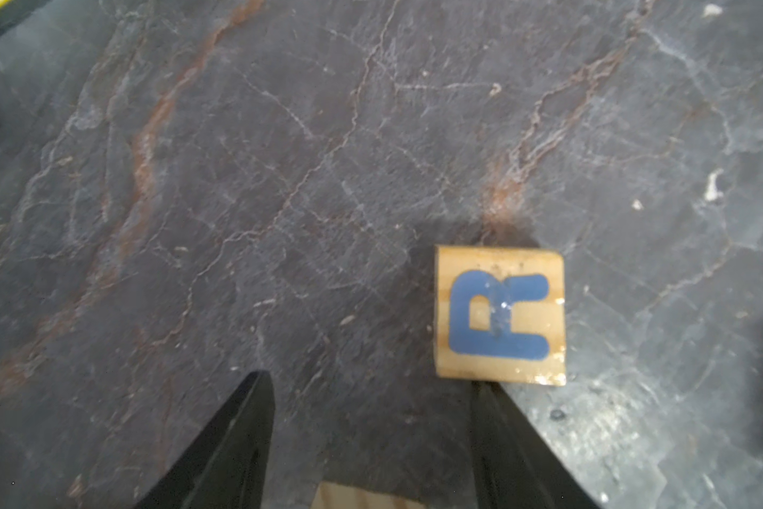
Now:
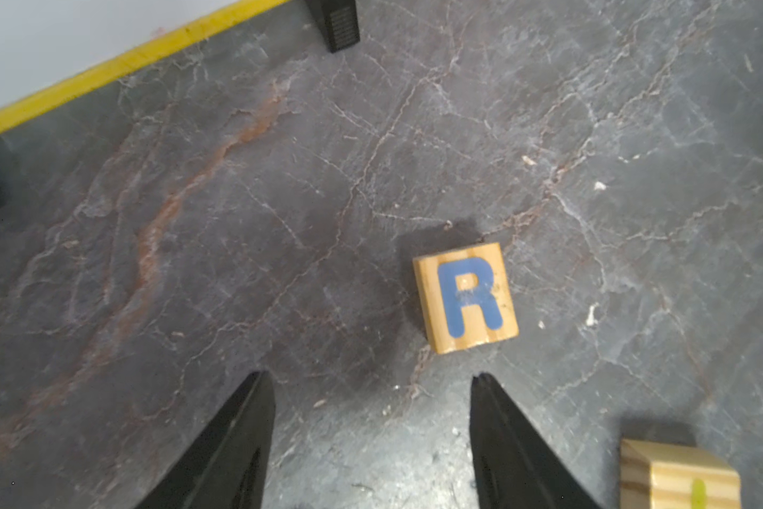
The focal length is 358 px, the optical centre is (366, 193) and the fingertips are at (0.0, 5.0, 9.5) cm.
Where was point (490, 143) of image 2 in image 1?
out of view
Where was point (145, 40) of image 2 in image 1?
out of view
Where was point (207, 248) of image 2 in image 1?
[205, 150]
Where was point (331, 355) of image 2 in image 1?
[357, 262]
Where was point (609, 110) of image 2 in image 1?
out of view
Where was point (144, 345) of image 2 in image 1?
[147, 263]
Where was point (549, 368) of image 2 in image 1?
[653, 261]
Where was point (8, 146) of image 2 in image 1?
out of view
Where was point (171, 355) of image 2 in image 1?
[176, 272]
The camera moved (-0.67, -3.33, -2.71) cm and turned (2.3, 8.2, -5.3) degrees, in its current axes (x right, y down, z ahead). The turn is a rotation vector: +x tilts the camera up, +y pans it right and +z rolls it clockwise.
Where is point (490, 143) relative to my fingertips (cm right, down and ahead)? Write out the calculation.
Same point in image 1: out of view, so can't triangulate
Depth ~ 14.4 cm
Right of the camera = (x - centre x) * depth / focal length = (490 - 366) * 14.4 / 358 = 5.0 cm
Down from the camera = (y - centre y) * depth / focal length = (143 - 193) * 14.4 / 358 = -2.0 cm
From the fingertips = (right, down, depth) - fingertips = (5.0, -2.0, 14.4) - (0.0, 5.0, 9.5) = (5.0, -7.0, 4.9) cm
Would the fingertips close on that exact spot? no
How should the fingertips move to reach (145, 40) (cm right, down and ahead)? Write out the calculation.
Same point in image 1: out of view, so can't triangulate
Depth ~ 11.4 cm
Right of the camera ~ -7.1 cm
Down from the camera ~ -4.6 cm
From the fingertips = (right, down, depth) - fingertips = (-7.1, -4.6, 11.4) - (0.0, 5.0, 9.5) = (-7.1, -9.6, 1.9) cm
Would the fingertips close on that exact spot? no
